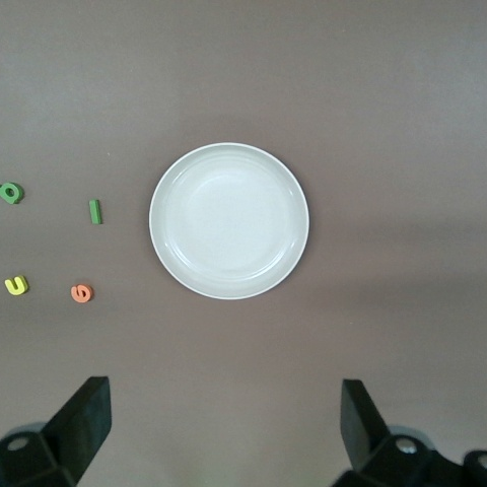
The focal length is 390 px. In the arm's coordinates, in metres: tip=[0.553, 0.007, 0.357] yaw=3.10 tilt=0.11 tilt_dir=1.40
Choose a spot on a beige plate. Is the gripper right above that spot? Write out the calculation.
Beige plate: at (229, 220)
Going straight down, the gripper lands at: (247, 230)
Gap right in the picture ≈ -0.023 m
Gap up in the picture ≈ 0.013 m
Picture right, in the arm's axes = (cos(yaw), sin(yaw)) = (cos(3.10), sin(3.10)) = (-0.999, 0.042)
Picture up, in the arm's axes = (-sin(yaw), cos(yaw)) = (-0.042, -0.999)
Move = gap right · picture right + gap up · picture up = -0.023 · (-0.999, 0.042) + 0.013 · (-0.042, -0.999) = (0.022, -0.014) m
New position = tip + move = (0.553, 0.007) + (0.022, -0.014) = (0.575, -0.007) m
Distance to move = √(0.022² + (-0.014)²) = 0.026 m
Lined up (within 0.02 m)? 0.026 ≥ 0.02, so no
